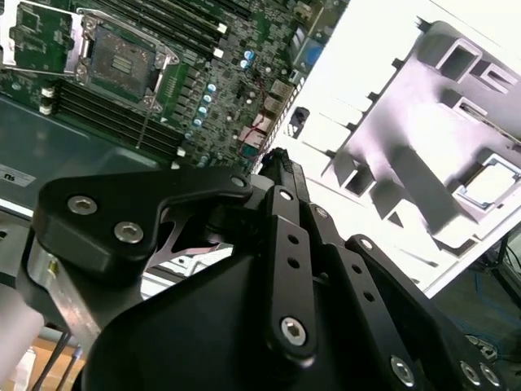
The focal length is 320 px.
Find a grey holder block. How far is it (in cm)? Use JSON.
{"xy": [449, 54], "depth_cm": 28.7}
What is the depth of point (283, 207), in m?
0.11
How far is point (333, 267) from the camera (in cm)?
9.7
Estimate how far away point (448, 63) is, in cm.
30.8
